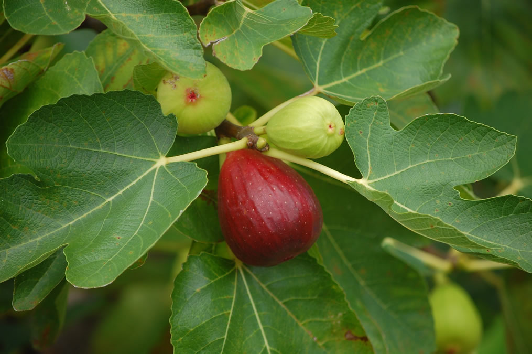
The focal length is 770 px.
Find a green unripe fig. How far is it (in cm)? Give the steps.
Location: (307, 128)
Opposite edges: (266, 129), (343, 127)
Span in pixels = √((343 - 266)² + (129 - 127)²) = 77 px
Physical span ≈ 3.2 cm
Depth = focal length × physical span / span in pixels = 770 × 3.2 / 77 = 32.0 cm
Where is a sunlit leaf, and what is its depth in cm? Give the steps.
Location: (261, 309)
Opposite edges: (173, 301), (357, 320)
Span in pixels = √((357 - 173)² + (320 - 301)²) = 185 px
Physical span ≈ 8.4 cm
Depth = focal length × physical span / span in pixels = 770 × 8.4 / 185 = 35.0 cm
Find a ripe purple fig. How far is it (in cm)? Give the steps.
Location: (266, 208)
Opposite edges: (232, 152), (293, 256)
Span in pixels = √((293 - 232)² + (256 - 152)²) = 121 px
Physical span ≈ 5.1 cm
Depth = focal length × physical span / span in pixels = 770 × 5.1 / 121 = 32.5 cm
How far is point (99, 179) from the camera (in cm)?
31.8
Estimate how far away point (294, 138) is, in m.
0.320
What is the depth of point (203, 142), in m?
0.355
